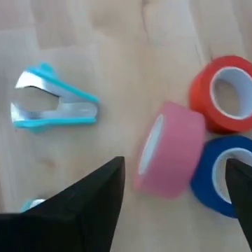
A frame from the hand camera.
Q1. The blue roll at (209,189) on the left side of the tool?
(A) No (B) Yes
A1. A

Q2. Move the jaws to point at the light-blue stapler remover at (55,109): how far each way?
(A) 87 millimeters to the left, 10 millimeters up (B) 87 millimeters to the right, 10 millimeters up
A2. A

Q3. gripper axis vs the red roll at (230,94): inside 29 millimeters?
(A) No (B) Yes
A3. A

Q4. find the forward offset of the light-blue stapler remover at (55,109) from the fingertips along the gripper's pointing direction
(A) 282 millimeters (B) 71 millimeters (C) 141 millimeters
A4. B

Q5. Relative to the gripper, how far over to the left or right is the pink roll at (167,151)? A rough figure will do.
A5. 3 millimeters to the left

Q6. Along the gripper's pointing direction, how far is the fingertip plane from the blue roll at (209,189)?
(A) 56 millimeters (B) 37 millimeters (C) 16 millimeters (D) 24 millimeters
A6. B

